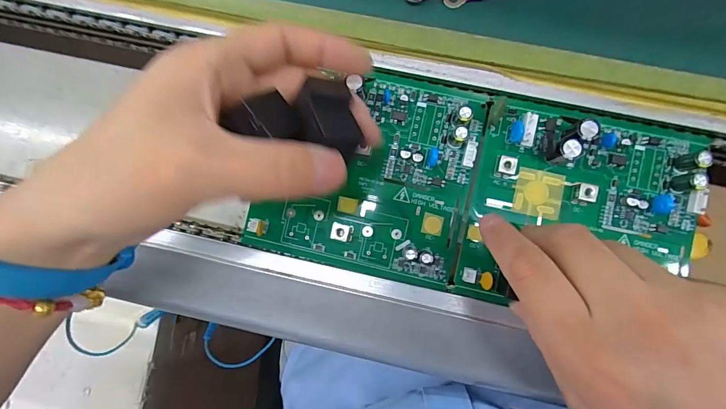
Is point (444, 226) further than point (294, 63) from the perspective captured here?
Yes

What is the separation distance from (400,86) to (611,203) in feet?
0.48

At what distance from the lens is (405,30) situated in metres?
0.22

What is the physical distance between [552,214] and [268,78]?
0.577 ft

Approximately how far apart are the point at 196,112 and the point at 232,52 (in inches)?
1.12

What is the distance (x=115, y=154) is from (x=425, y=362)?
0.594 feet

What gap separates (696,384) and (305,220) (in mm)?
189

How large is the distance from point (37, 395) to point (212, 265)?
0.46m

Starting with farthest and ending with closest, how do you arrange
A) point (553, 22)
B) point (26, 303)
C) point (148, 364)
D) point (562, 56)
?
point (148, 364) → point (553, 22) → point (562, 56) → point (26, 303)

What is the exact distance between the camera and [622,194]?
21.8 cm

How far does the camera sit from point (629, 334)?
123 mm

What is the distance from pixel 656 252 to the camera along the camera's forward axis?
0.21m

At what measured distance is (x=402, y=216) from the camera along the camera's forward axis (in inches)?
9.01

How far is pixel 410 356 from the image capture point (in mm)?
214

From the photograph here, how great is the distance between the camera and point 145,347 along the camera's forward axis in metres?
0.48

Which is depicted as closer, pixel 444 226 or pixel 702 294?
pixel 702 294

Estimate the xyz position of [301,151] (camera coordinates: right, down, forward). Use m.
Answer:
(-0.023, -0.020, 0.139)

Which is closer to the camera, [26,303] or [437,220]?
[26,303]

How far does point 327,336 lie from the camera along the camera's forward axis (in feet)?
0.72

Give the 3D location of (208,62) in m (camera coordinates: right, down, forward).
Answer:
(-0.056, -0.051, 0.135)

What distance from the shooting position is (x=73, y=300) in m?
0.17

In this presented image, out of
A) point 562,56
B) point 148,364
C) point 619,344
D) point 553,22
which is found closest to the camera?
point 619,344

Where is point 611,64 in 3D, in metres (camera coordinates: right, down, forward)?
(0.142, -0.080, 0.208)
